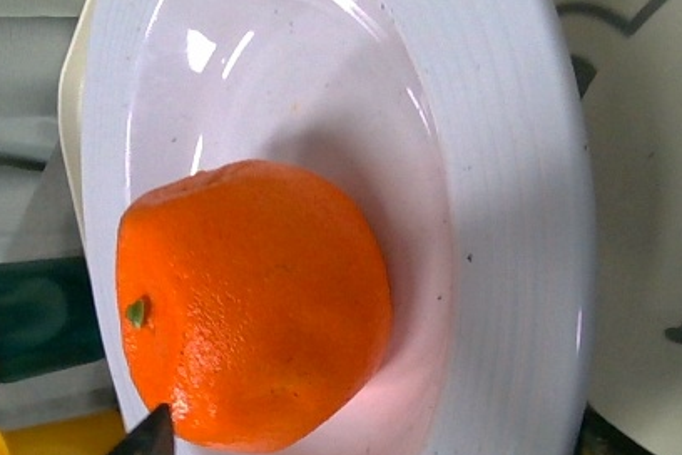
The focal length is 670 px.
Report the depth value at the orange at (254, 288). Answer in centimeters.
~14.1 centimeters.
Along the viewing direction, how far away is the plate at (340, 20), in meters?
~0.170 meters.
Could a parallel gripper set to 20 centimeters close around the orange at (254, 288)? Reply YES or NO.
YES.
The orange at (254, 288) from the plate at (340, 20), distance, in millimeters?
~76 millimeters.
